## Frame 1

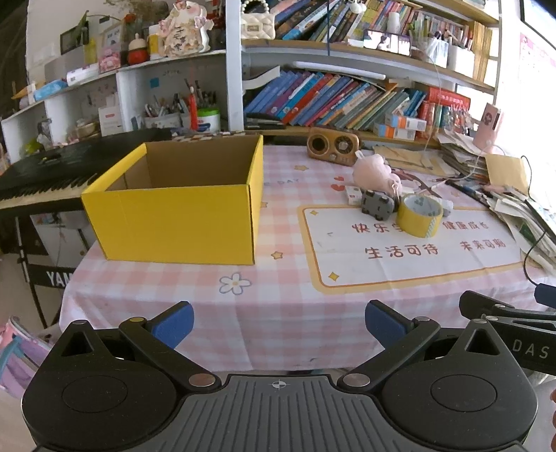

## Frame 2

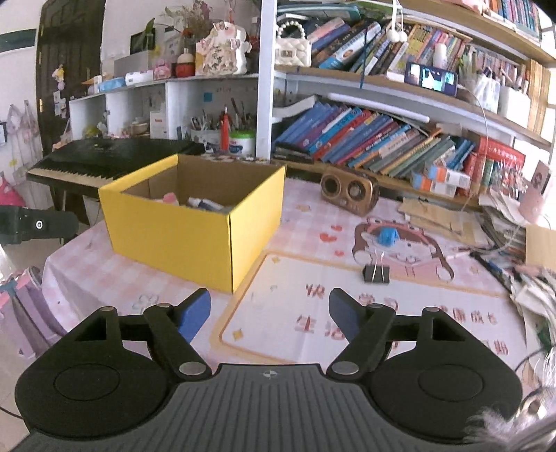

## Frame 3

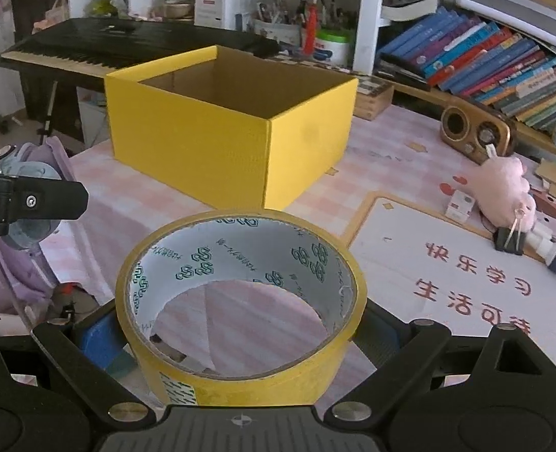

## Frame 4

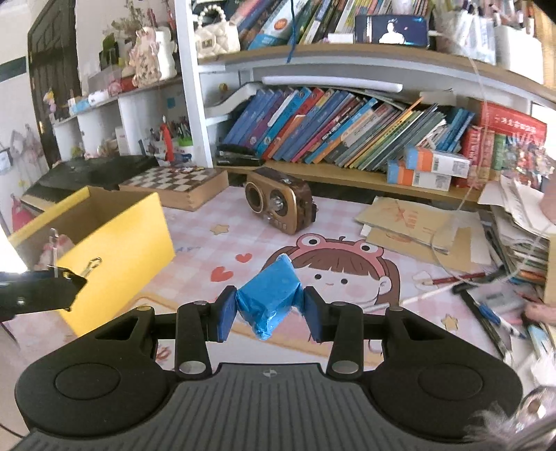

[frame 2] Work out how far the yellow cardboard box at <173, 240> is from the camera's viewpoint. 32.2 centimeters
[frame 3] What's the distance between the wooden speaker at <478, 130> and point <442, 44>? 28.2 centimeters
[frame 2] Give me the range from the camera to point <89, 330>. 6.7 centimeters
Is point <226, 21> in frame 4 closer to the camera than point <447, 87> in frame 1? yes
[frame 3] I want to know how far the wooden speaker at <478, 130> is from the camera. 55.6 centimeters
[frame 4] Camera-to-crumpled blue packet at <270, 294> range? 12.7 centimeters
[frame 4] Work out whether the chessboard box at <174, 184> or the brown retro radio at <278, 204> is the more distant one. the chessboard box
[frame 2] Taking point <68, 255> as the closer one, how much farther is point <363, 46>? 19.2 centimeters
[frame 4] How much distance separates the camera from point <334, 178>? 55.2 centimeters
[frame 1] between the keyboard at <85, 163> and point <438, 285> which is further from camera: the keyboard at <85, 163>
